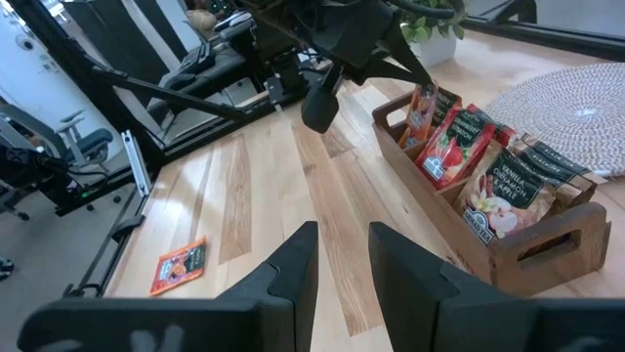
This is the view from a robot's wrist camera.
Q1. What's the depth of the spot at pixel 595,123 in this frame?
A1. Roughly 0.307m

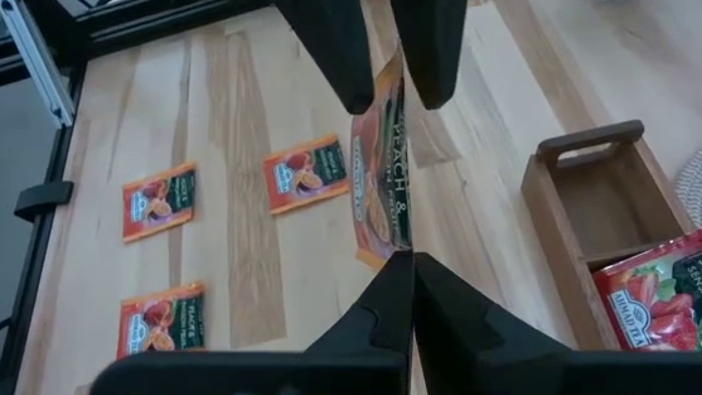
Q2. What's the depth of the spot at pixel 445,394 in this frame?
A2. Roughly 0.074m

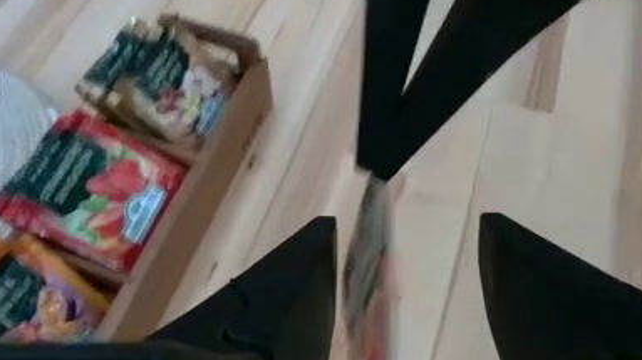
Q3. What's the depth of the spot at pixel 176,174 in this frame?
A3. Roughly 0.322m

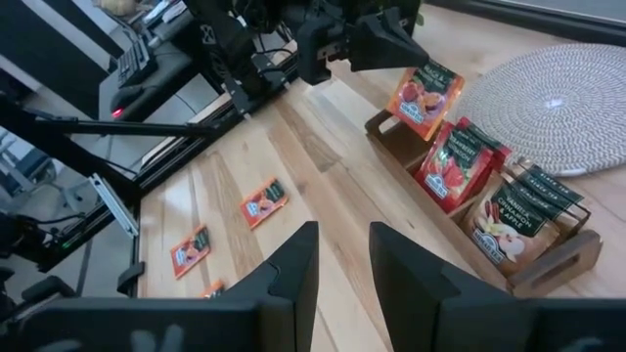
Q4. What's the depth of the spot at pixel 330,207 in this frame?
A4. Roughly 0.429m

